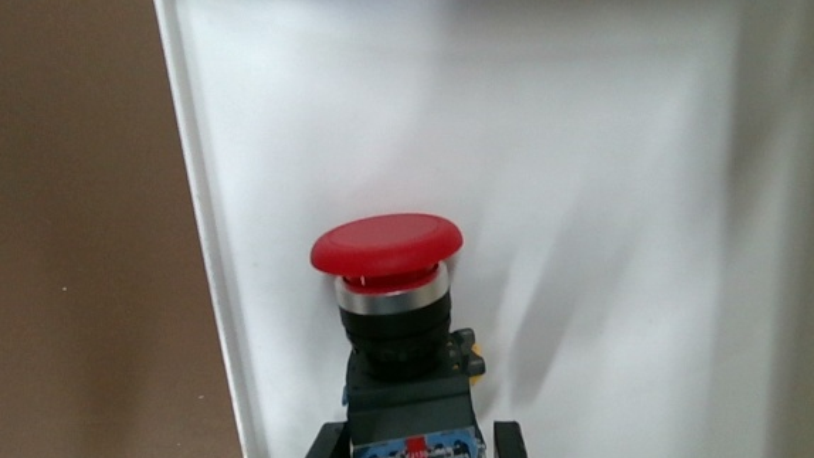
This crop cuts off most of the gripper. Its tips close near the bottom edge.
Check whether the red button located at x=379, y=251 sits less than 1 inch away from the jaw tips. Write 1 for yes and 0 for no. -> 0
